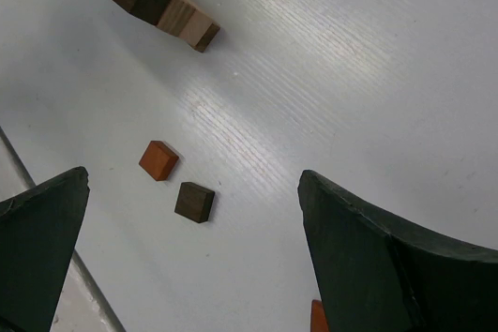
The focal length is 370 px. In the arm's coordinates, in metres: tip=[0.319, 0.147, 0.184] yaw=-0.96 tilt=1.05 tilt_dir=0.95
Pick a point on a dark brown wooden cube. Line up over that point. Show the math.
Dark brown wooden cube: pixel (194, 201)
Where the gripper would land: (311, 169)
Gap right in the picture ≈ -0.102 m
Gap up in the picture ≈ -0.030 m
Picture right, in the arm's axes = (cos(yaw), sin(yaw)) = (cos(-0.96), sin(-0.96)) = (0.574, -0.819)
Picture up, in the arm's axes = (-sin(yaw), cos(yaw)) = (0.819, 0.574)
Move = gap right · picture right + gap up · picture up = -0.102 · (0.574, -0.819) + (-0.030) · (0.819, 0.574) = (-0.083, 0.066) m
Goal = tip + move = (0.319, 0.147) + (-0.083, 0.066) = (0.236, 0.213) m
Length of the move = √((-0.083)² + 0.066²) = 0.106 m
Lined up before the move (within 0.02 m)? 0.106 ≥ 0.02, so no
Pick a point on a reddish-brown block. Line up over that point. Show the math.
Reddish-brown block: pixel (158, 160)
Where the gripper would land: (311, 169)
Gap right in the picture ≈ -0.142 m
Gap up in the picture ≈ 0.007 m
Picture right, in the arm's axes = (cos(yaw), sin(yaw)) = (cos(-0.96), sin(-0.96)) = (0.574, -0.819)
Picture up, in the arm's axes = (-sin(yaw), cos(yaw)) = (0.819, 0.574)
Move = gap right · picture right + gap up · picture up = -0.142 · (0.574, -0.819) + 0.007 · (0.819, 0.574) = (-0.076, 0.120) m
Goal = tip + move = (0.319, 0.147) + (-0.076, 0.120) = (0.243, 0.267) m
Length of the move = √((-0.076)² + 0.120²) = 0.142 m
Lined up before the move (within 0.02 m)? 0.142 ≥ 0.02, so no
